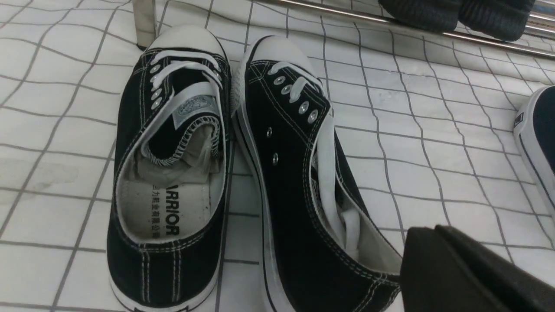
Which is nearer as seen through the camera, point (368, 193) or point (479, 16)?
point (368, 193)

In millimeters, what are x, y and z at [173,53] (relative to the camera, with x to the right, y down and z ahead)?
(-85, -86, 314)

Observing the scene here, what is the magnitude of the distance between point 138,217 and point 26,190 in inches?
3.82

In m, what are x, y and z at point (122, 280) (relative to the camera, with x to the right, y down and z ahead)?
(-0.084, 0.064, 0.212)

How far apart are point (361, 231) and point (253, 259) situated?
0.270 feet

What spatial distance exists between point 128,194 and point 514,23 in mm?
420

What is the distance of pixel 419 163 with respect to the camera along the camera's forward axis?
0.372 meters

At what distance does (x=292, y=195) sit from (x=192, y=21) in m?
0.302

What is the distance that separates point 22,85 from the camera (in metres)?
0.342

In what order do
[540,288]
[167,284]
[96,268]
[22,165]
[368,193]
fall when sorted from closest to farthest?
[540,288]
[167,284]
[96,268]
[22,165]
[368,193]

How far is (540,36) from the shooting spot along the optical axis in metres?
0.601

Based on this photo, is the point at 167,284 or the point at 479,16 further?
the point at 479,16

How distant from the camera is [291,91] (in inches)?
10.55

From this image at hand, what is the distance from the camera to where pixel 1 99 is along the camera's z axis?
1.074ft

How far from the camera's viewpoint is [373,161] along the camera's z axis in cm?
36.2

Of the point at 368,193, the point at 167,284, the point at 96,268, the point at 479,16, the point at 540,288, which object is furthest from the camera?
the point at 479,16

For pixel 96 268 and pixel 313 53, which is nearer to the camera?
pixel 96 268

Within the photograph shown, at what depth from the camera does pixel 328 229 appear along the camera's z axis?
233mm

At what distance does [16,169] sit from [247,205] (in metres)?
0.170

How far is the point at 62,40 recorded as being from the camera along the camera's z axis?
15.24 inches

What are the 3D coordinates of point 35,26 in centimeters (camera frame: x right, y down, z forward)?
(-24.4, -13.5, 39.4)

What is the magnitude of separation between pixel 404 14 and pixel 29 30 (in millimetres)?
377

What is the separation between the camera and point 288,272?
22.3 cm
